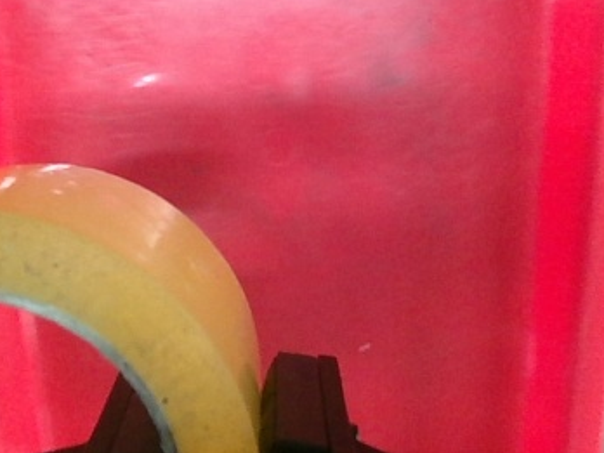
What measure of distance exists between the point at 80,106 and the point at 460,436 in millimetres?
223

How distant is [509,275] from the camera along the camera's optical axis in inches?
11.63

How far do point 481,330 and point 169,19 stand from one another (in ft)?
0.614

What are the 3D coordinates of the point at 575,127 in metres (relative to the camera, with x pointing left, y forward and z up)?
(-0.105, 0.261, 0.038)

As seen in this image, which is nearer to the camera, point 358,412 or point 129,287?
point 129,287

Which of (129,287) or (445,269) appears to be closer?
(129,287)

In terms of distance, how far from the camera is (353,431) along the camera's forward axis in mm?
124

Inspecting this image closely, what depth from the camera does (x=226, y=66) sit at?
10.18 inches

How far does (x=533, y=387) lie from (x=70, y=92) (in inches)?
9.26

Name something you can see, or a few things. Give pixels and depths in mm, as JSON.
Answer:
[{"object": "tape", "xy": [58, 280], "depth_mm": 113}, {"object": "red tray", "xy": [439, 106], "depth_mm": 270}]

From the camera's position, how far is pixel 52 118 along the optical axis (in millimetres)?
260

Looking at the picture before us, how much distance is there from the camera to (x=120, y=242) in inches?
4.67

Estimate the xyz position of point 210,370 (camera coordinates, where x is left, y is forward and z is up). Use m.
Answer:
(0.016, 0.121, -0.025)

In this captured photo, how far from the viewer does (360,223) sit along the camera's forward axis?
283 mm

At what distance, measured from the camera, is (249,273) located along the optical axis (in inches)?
11.28

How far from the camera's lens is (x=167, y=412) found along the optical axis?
12.1cm

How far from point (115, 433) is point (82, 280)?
0.029 meters

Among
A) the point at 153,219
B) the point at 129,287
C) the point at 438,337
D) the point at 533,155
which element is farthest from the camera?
the point at 438,337
